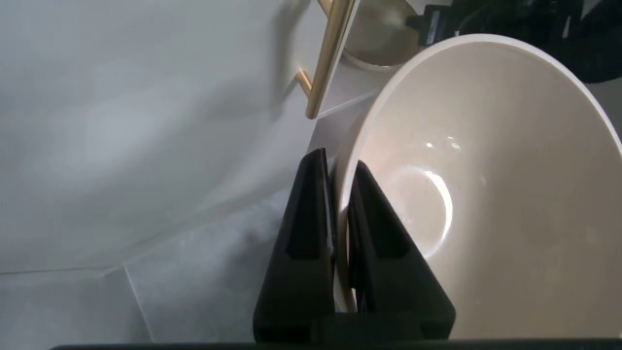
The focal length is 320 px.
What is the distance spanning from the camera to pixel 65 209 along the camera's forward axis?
278 mm

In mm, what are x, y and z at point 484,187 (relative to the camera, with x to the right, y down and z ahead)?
(94, 6, 172)

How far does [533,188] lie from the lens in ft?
0.53

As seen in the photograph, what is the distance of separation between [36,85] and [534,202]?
0.25 m

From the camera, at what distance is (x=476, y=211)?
174 millimetres

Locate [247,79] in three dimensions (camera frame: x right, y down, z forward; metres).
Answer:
(-0.046, -0.071, 0.229)

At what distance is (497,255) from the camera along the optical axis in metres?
0.17

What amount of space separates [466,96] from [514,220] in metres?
0.07

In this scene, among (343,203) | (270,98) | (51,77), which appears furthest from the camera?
(270,98)

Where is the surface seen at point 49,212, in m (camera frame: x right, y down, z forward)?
(-0.224, 0.031, 0.266)

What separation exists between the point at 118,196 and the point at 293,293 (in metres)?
0.31

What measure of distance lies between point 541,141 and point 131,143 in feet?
0.84

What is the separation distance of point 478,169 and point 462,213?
0.084ft

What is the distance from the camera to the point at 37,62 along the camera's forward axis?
0.13 metres

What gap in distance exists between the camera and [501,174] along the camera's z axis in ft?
0.55

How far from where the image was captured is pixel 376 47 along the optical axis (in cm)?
48.2

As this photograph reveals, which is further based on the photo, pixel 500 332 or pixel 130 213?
pixel 130 213

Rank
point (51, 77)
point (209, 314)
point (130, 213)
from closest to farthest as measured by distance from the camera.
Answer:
point (51, 77) → point (130, 213) → point (209, 314)

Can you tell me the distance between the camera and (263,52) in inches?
8.24

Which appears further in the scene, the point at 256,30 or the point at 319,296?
the point at 256,30

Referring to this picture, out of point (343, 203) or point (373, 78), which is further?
point (373, 78)

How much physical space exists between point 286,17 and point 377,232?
157 mm

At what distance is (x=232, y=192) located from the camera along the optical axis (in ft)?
1.76
